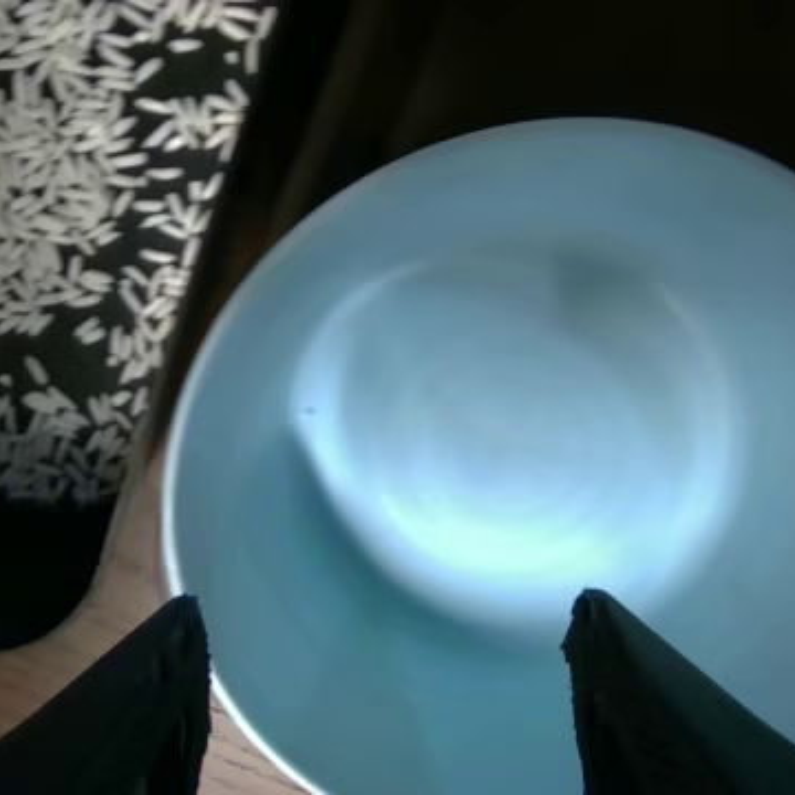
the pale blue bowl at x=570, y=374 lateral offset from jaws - 4 centimeters right
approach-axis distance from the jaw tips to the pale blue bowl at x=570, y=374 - 6 centimeters
